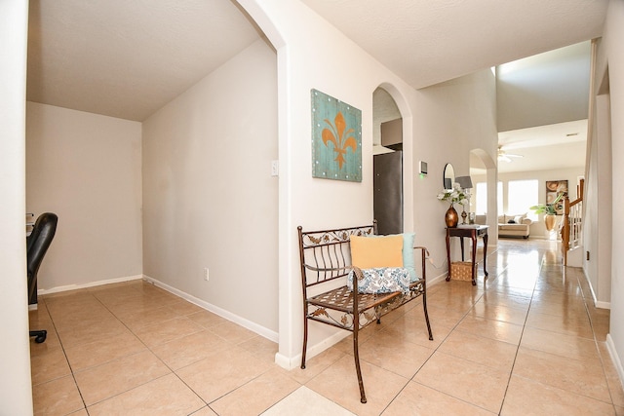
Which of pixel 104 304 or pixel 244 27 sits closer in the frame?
pixel 244 27

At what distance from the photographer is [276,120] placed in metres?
2.18

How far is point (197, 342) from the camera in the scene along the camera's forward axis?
2166 millimetres

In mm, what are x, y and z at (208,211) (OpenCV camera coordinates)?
(-1070, 40, 2891)

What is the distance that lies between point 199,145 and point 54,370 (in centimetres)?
216

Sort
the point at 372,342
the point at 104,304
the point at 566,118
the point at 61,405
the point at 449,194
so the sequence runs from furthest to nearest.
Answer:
1. the point at 566,118
2. the point at 449,194
3. the point at 104,304
4. the point at 372,342
5. the point at 61,405

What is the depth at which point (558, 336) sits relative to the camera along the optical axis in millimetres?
2109

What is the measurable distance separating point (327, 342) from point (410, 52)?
2.54 metres

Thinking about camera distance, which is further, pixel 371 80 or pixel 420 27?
pixel 371 80

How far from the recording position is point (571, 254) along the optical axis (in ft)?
14.8

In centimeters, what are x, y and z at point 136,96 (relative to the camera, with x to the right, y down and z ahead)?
(-217, -137, 346)

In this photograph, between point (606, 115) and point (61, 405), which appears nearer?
point (61, 405)

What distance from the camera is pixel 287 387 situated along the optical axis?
5.22 feet

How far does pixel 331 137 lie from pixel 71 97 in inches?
137

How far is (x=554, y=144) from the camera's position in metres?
7.43

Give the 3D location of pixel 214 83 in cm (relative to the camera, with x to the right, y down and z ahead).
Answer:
(-98, -126, 284)

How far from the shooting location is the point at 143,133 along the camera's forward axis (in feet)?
14.2

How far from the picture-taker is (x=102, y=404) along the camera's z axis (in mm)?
1473

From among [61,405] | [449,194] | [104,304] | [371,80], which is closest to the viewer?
[61,405]

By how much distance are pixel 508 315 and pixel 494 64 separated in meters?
2.41

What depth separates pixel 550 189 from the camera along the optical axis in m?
9.32

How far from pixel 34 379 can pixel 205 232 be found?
1.57 m

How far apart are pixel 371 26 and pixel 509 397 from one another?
254 centimetres
